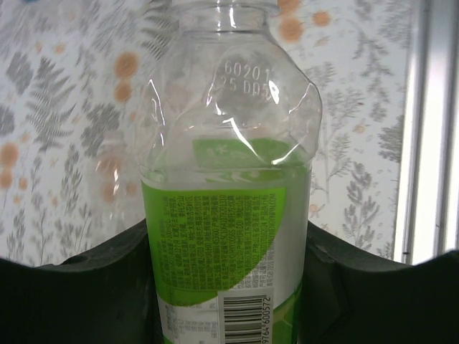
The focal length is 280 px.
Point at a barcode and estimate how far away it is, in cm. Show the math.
Pixel: (242, 312)
Opposite edges: (224, 320), (262, 319)
Size in the image = √((262 - 224)² + (320 - 319)²) = 38 px
Actual size ≈ 1.2 cm
Distance = focal length × actual size / size in the image = 280 × 1.2 / 38 = 8.8 cm
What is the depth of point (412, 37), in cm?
31.9
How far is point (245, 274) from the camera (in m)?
0.08
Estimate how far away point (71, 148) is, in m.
0.43
